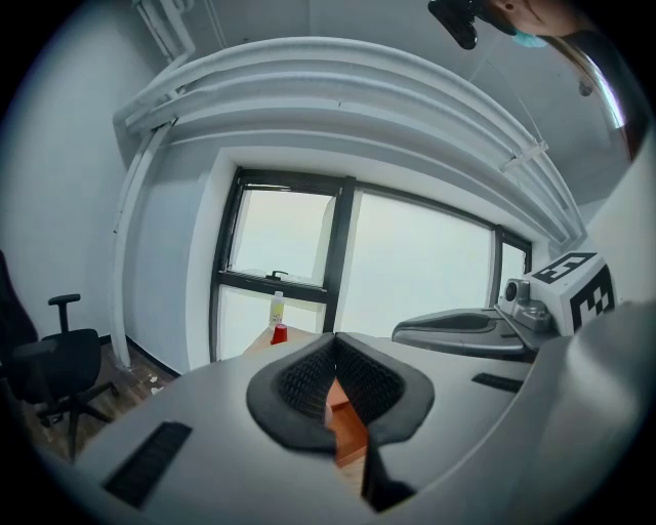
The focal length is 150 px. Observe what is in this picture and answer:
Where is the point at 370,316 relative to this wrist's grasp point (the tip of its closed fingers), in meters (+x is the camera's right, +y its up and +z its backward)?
(0.302, -0.365, -1.001)

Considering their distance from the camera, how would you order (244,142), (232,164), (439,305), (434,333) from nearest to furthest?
(434,333) → (244,142) → (232,164) → (439,305)

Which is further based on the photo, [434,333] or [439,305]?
[439,305]

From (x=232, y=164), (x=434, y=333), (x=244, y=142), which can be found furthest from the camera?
(x=232, y=164)

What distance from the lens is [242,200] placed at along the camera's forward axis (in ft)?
3.613

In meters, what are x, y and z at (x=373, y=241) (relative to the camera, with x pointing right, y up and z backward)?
(0.331, 0.147, -1.130)

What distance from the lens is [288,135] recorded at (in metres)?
0.810

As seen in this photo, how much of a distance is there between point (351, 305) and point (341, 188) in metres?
0.866

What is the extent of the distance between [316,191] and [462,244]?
4.478 ft

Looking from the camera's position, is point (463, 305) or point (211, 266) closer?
point (211, 266)

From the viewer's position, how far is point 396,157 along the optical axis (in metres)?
0.824

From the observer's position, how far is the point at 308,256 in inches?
44.45

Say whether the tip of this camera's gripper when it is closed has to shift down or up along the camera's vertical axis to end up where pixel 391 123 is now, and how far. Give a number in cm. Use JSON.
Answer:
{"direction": "up", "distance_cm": 89.4}

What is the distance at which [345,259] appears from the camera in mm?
1109

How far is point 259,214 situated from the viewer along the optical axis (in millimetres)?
1123

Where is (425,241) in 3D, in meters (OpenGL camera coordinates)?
(0.787, 0.160, -1.141)

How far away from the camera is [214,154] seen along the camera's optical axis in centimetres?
78.6

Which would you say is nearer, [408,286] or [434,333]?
[434,333]

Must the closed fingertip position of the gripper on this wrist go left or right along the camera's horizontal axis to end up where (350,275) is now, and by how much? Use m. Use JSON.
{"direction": "right", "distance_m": 0.142}

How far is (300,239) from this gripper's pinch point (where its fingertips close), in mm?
1063

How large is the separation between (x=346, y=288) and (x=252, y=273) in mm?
726

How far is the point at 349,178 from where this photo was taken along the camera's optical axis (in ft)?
3.499

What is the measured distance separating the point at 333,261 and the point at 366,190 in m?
0.610

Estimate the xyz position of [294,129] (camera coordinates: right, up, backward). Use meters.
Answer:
(-0.225, 0.851, -0.813)

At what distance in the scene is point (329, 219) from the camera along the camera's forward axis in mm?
1122

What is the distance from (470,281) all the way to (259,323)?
1.878 metres

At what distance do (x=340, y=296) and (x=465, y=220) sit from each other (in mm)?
1363
